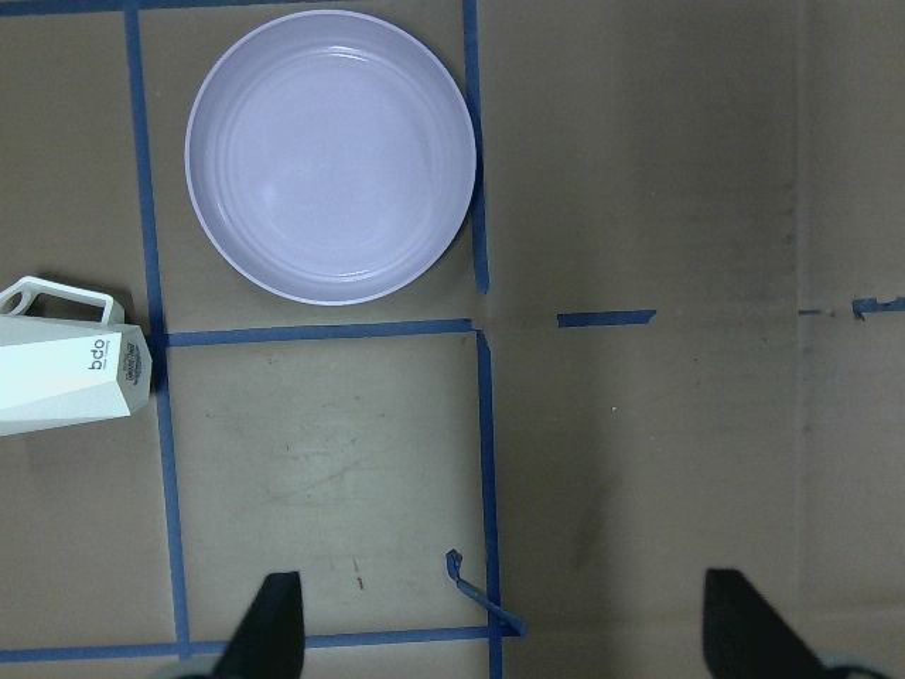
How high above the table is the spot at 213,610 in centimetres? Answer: It's 0.0 cm up.
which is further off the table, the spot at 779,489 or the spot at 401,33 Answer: It's the spot at 401,33.
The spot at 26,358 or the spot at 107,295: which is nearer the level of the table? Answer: It's the spot at 107,295.
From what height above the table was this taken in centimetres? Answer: It's 48.7 cm up.
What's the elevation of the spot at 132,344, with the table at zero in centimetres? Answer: Its height is 3.4 cm.
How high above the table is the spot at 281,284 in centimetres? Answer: It's 2.0 cm up.
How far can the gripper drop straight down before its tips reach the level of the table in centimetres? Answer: The tips are 33.3 cm up.
